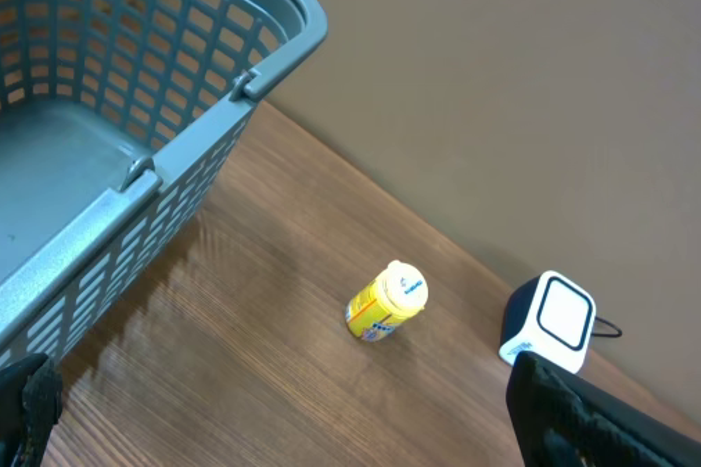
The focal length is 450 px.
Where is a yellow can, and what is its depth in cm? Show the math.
Location: (389, 300)
Edge pixels: (369, 285), (402, 320)
Span in pixels = sqrt((402 - 369)^2 + (320 - 285)^2) = 48 px
Real span: about 5.0 cm
Distance = focal length * real span / span in pixels = 450 * 5.0 / 48 = 46.9 cm
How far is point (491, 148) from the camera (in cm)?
62.0
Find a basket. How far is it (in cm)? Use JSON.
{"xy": [54, 90], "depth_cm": 51.6}
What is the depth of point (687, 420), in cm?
66.8
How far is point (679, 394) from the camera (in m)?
0.668
